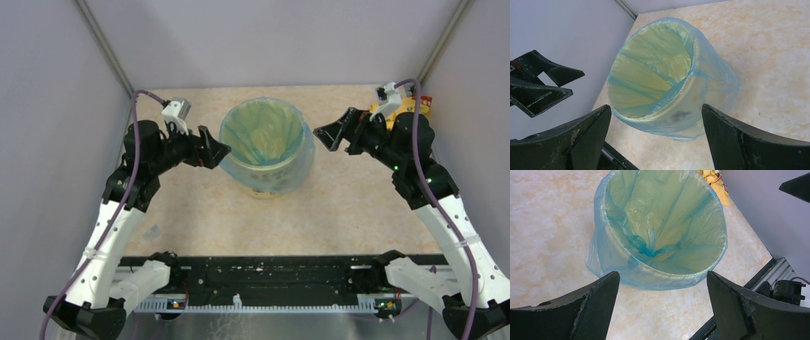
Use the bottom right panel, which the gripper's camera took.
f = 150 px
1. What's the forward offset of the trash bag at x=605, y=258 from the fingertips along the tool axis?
3.3 in ahead.
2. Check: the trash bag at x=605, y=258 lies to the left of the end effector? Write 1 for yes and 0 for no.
1
